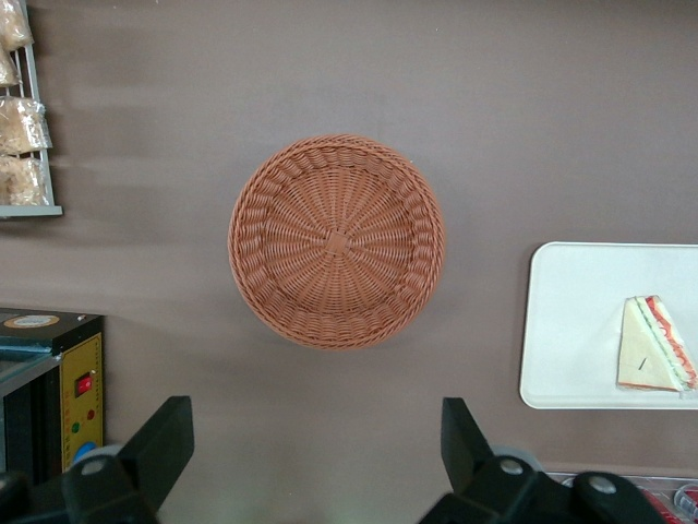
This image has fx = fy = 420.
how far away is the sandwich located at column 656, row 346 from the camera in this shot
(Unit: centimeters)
59.8 centimeters
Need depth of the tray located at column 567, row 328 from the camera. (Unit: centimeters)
65.5 centimeters
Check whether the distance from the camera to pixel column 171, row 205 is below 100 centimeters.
yep
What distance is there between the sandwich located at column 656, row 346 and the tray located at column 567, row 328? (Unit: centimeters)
11.4 centimeters
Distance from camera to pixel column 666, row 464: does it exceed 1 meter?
nope
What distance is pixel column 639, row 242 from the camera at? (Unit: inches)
25.1 inches
